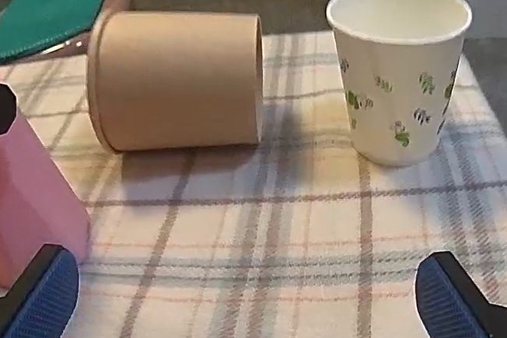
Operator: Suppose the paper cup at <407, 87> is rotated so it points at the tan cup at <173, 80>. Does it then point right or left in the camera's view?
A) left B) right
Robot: A
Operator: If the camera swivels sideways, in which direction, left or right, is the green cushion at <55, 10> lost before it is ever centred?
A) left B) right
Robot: B
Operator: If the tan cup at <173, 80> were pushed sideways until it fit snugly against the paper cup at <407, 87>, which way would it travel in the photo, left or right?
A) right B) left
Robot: A
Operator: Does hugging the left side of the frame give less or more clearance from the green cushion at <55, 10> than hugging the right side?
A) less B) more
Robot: A
